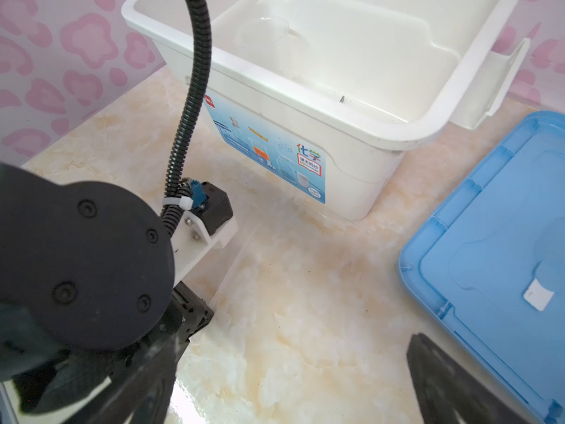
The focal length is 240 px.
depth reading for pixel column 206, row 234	19.4cm
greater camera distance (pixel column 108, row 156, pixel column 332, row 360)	pixel column 108, row 156
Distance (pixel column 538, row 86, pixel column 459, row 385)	51.0cm
